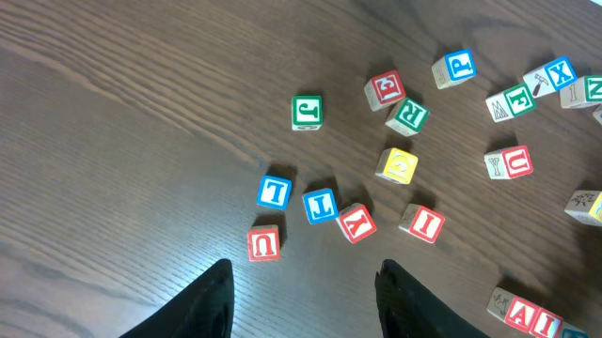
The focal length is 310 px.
Tell me the width of the block seen at (396, 168) in the real world.
Options: 0.014 meters | 0.035 meters | 0.022 meters
0.035 meters
The cube seen at (454, 69) to the block seen at (396, 168), how far?
Options: 0.125 meters | 0.269 meters
0.125 meters
